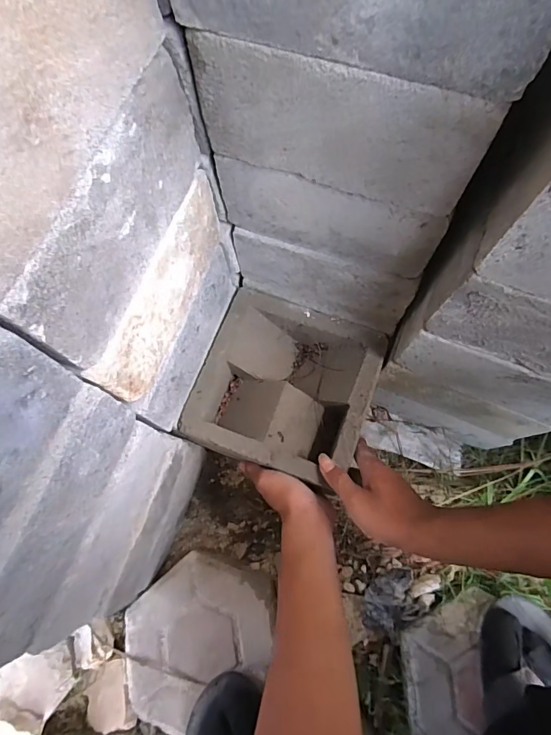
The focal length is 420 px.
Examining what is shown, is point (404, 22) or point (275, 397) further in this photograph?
point (275, 397)

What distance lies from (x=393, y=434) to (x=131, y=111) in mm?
545

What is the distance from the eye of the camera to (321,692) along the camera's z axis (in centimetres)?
32.6

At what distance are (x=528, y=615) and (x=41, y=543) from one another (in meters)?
0.550

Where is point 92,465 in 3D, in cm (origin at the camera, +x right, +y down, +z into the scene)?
(-14.4, 7.7, 32.8)

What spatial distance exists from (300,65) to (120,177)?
126mm

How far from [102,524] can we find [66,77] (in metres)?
0.333

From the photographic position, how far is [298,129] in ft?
0.948

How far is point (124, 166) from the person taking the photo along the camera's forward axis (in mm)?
255

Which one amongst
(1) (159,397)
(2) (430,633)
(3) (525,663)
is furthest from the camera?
(2) (430,633)

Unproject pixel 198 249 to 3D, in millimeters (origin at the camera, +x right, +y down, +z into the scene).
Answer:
(-73, -112, 394)

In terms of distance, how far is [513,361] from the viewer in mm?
377

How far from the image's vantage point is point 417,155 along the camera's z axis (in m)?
0.274

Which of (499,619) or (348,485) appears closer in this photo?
(348,485)

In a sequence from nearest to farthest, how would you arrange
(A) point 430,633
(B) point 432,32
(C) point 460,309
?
(B) point 432,32 → (C) point 460,309 → (A) point 430,633

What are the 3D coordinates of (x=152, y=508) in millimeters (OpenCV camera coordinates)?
(-141, 161, 479)

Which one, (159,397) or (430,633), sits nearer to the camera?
(159,397)

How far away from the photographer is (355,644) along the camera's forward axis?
0.560m

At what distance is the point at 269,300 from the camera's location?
530 mm

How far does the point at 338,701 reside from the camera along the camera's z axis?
0.325 m

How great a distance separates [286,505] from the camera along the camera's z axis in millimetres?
450

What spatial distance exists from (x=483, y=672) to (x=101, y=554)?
18.34 inches

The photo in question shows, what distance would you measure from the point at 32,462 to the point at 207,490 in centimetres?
41.7
